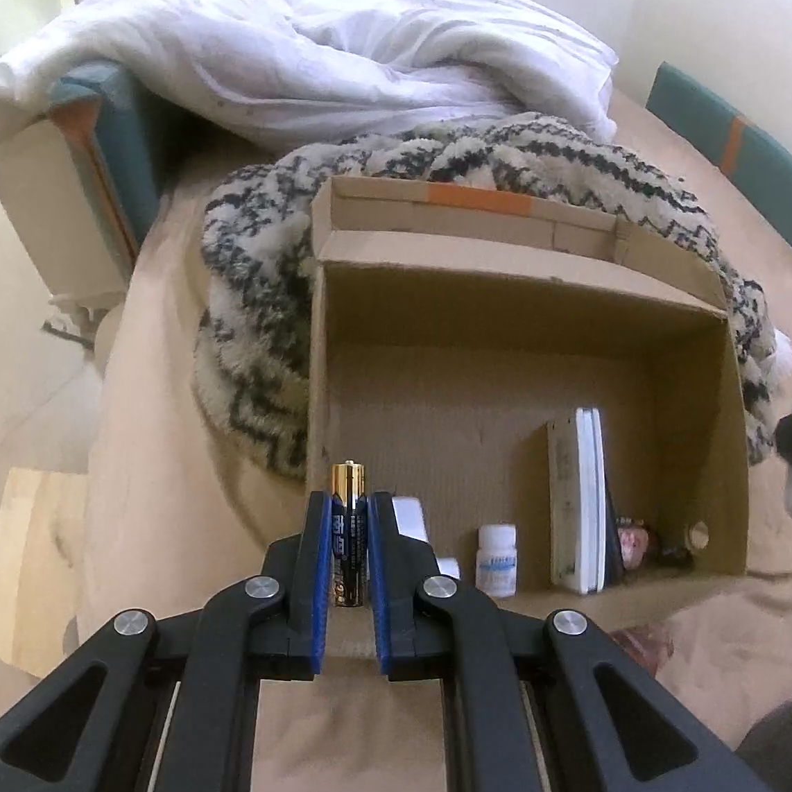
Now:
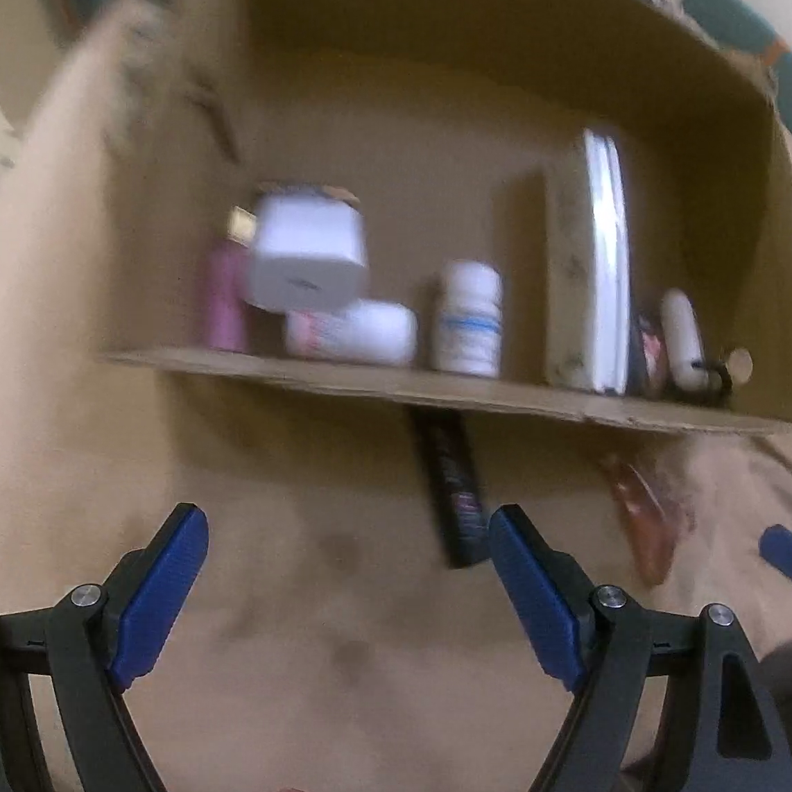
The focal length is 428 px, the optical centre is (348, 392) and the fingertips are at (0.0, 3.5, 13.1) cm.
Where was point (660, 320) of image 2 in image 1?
[635, 516]
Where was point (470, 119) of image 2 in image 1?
[491, 395]
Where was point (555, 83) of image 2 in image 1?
[555, 345]
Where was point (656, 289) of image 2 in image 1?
[632, 489]
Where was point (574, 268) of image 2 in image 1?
[568, 507]
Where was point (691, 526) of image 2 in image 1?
[669, 652]
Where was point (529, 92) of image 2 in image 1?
[535, 353]
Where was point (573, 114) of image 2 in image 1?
[569, 360]
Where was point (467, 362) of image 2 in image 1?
[497, 590]
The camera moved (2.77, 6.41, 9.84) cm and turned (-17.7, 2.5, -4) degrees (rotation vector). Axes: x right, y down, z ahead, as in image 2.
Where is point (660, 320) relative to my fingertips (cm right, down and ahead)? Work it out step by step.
Same point in image 1: (635, 516)
Lens distortion: too large to triangulate
Estimated depth ≈ 19.9 cm
Right of the camera ≈ 18.3 cm
Down from the camera ≈ -4.2 cm
Offset = (right, down, depth) − fingertips = (18.3, -4.2, 19.9) − (0.0, 3.5, 13.1) = (18.3, -7.7, 6.8) cm
Is that point where the fingertips would close? no
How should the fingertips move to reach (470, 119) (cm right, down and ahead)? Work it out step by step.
Same point in image 1: (491, 395)
Lens distortion: too large to triangulate
Estimated depth ≈ 19.0 cm
Right of the camera ≈ 6.6 cm
Down from the camera ≈ -14.7 cm
Offset = (right, down, depth) − fingertips = (6.6, -14.7, 19.0) − (0.0, 3.5, 13.1) = (6.6, -18.2, 5.9) cm
Is that point where the fingertips would close? no
